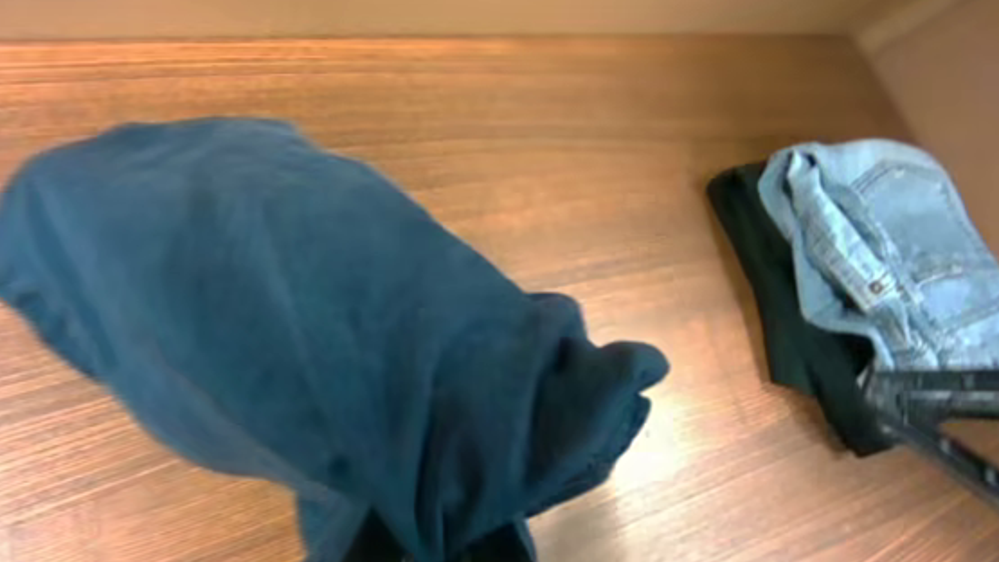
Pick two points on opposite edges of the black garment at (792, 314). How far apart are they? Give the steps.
Real span: about 26.2 cm
Edge pixels: (713, 180), (873, 451)
Span in pixels = sqrt((873 - 713)^2 + (451 - 180)^2) = 315 px
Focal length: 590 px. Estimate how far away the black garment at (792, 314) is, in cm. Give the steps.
Distance from the camera = focal length * real span / span in pixels = 590 * 26.2 / 315 = 49.1 cm
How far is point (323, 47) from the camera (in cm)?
44.4
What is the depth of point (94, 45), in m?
0.379
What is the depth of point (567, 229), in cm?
46.5
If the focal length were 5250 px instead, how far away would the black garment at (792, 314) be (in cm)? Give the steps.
Distance from the camera = focal length * real span / span in pixels = 5250 * 26.2 / 315 = 436.7 cm
